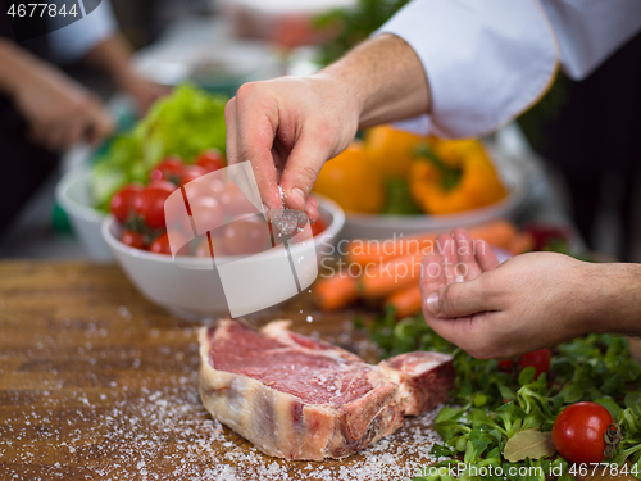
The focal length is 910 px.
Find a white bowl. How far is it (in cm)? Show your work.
Location: (199, 273)
Endpoints: (132, 281), (332, 245)
Apparent size = sqrt((332 - 132)^2 + (281 - 245)^2) = 203 px
True size ≈ 17.2 cm
Depth = focal length * true size / apparent size = 910 * 17.2 / 203 = 77.1 cm
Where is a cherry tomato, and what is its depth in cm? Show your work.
Location: (582, 432)
Endpoints: (566, 458), (601, 405)
Apparent size = sqrt((601 - 566)^2 + (458 - 405)^2) = 64 px
True size ≈ 4.2 cm
Depth = focal length * true size / apparent size = 910 * 4.2 / 64 = 59.7 cm
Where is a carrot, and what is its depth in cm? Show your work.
Location: (424, 243)
Endpoints: (346, 255), (517, 230)
Apparent size = sqrt((517 - 346)^2 + (255 - 230)^2) = 173 px
True size ≈ 16.6 cm
Depth = focal length * true size / apparent size = 910 * 16.6 / 173 = 87.3 cm
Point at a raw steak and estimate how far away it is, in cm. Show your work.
Location: (310, 389)
Endpoints: (200, 379), (441, 402)
Apparent size = sqrt((441 - 200)^2 + (402 - 379)^2) = 242 px
True size ≈ 17.5 cm
Depth = focal length * true size / apparent size = 910 * 17.5 / 242 = 65.8 cm
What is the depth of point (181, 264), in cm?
75.2
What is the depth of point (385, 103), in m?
0.74
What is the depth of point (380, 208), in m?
1.01
